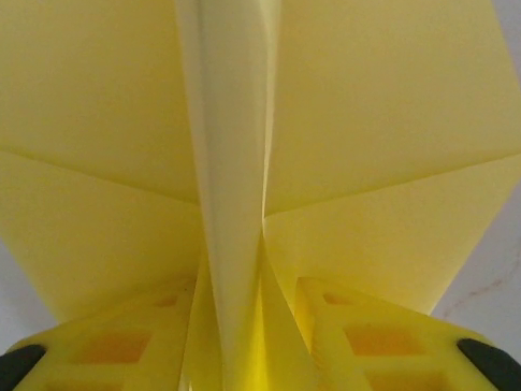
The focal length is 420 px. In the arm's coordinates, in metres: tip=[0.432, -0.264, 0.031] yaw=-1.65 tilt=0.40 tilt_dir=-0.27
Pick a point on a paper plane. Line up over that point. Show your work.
Paper plane: at (382, 100)
Spot straight below the gripper: (248, 290)
Error right in the image ≈ 0.032 m
Error up in the image ≈ 0.045 m
Image right, in the arm's axes = (cos(yaw), sin(yaw)) = (cos(-1.65), sin(-1.65)) = (-0.079, -0.997)
Image up, in the arm's axes = (-sin(yaw), cos(yaw)) = (0.997, -0.079)
Move = error right × image right + error up × image up = 0.032 × (-0.079, -0.997) + 0.045 × (0.997, -0.079) = (0.042, -0.035) m
Target = tip + move = (0.432, -0.264) + (0.042, -0.035) = (0.474, -0.299) m
Distance to move = √(0.042² + (-0.035)²) = 0.055 m
Lined up already (within 0.02 m)? 0.055 ≥ 0.02, so no
